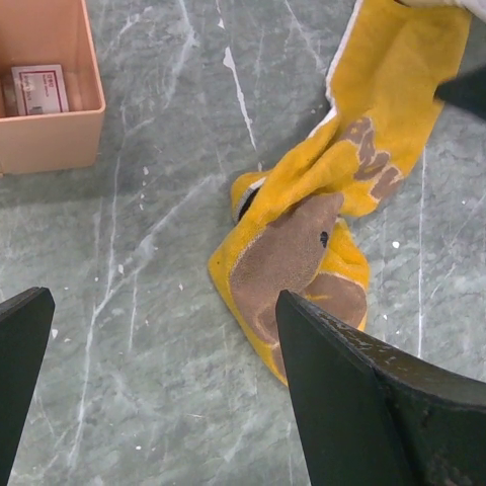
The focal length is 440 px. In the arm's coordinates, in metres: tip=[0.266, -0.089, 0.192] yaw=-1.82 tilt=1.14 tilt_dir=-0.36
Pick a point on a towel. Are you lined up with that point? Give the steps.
Towel: at (287, 248)
Where the gripper would land if it went straight down: (109, 325)
Offset right in the picture: about 0.117 m
Offset up in the picture: about 0.054 m
Picture right, in the arm's axes = (cos(yaw), sin(yaw)) = (cos(-1.82), sin(-1.82)) = (-0.247, -0.969)
Picture up, in the arm's axes = (-sin(yaw), cos(yaw)) = (0.969, -0.247)
Move = offset right * picture right + offset up * picture up = 0.117 * (-0.247, -0.969) + 0.054 * (0.969, -0.247) = (0.023, -0.127) m
Goal = tip + move = (0.266, -0.089) + (0.023, -0.127) = (0.289, -0.216) m
Distance to move = sqrt(0.023^2 + (-0.127)^2) = 0.129 m
Lined up (within 0.02 m)? 0.129 >= 0.02, so no
